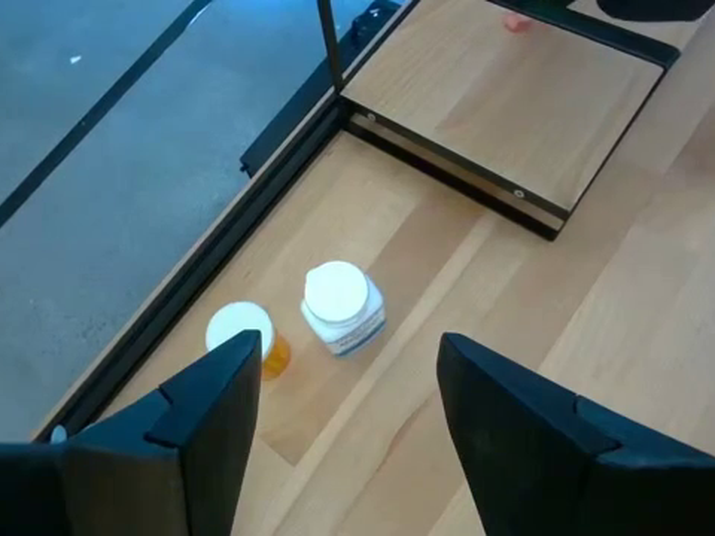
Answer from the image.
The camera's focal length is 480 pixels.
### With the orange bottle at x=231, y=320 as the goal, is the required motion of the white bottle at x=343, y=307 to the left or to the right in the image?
left

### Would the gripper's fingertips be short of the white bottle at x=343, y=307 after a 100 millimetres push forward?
yes

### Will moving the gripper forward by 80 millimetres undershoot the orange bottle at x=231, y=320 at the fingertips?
yes

